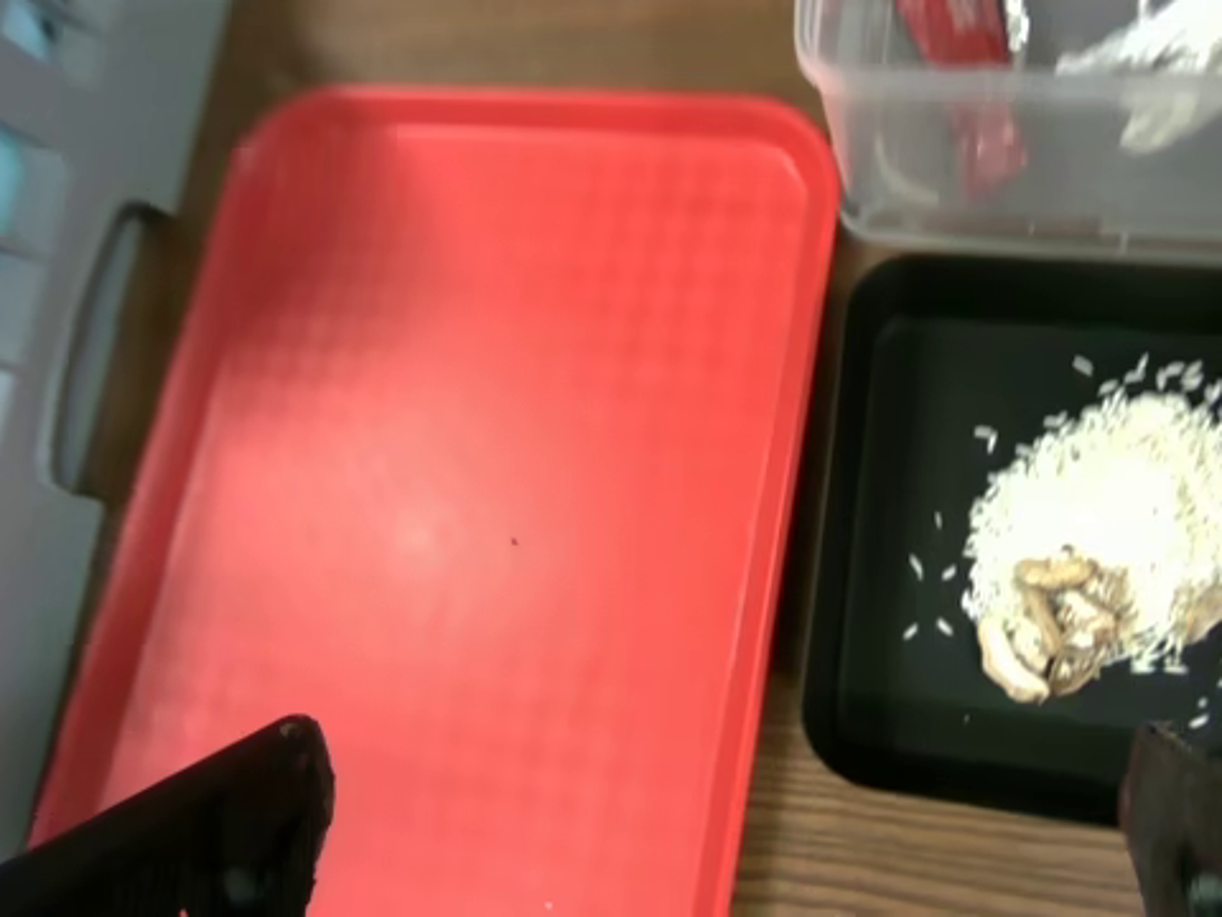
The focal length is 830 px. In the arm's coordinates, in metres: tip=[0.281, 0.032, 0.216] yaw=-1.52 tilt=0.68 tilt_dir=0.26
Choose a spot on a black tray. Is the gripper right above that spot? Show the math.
Black tray: at (940, 689)
Spot straight below the gripper: (826, 687)
Gap right in the picture ≈ 0.042 m
Gap up in the picture ≈ 0.000 m
Picture right, in the arm's axes = (cos(yaw), sin(yaw)) = (cos(-1.52), sin(-1.52)) = (0.051, -0.999)
Picture up, in the arm's axes = (-sin(yaw), cos(yaw)) = (0.999, 0.051)
Move = gap right × picture right + gap up × picture up = 0.042 × (0.051, -0.999) + 0.000 × (0.999, 0.051) = (0.002, -0.042) m
New position = tip + move = (0.281, 0.032) + (0.002, -0.042) = (0.283, -0.010) m
Distance to move = √(0.002² + (-0.042)²) = 0.042 m
Lined up (within 0.02 m)? 0.042 ≥ 0.02, so no
